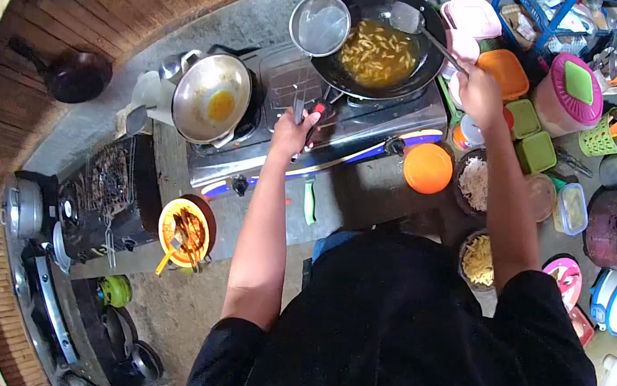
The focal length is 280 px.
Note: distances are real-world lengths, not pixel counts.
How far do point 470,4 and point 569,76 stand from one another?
14.90 inches

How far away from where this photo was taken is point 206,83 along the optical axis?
676 mm

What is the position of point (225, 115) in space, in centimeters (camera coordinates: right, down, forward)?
(-22.9, -20.5, 70.4)

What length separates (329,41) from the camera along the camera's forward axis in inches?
21.61

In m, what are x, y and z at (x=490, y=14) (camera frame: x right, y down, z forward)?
(0.538, -0.550, 0.573)

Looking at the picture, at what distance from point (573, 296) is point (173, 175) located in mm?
1405

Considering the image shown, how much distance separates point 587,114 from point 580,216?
32.0 cm

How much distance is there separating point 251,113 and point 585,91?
35.85 inches

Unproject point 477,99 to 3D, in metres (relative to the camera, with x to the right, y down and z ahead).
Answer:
(0.256, -0.144, 0.347)

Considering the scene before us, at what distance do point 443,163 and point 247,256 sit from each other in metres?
0.508

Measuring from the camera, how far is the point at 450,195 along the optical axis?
0.681 metres

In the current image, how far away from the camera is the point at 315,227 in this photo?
2.472ft

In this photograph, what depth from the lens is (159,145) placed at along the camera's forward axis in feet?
2.884

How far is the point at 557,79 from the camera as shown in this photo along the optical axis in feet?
1.431

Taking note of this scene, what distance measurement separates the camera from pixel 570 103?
43.2cm

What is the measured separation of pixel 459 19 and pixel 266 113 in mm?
622

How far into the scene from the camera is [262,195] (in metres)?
0.425

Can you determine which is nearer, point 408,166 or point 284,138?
point 284,138

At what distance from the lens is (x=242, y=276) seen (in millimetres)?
369

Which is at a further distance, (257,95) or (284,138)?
(257,95)
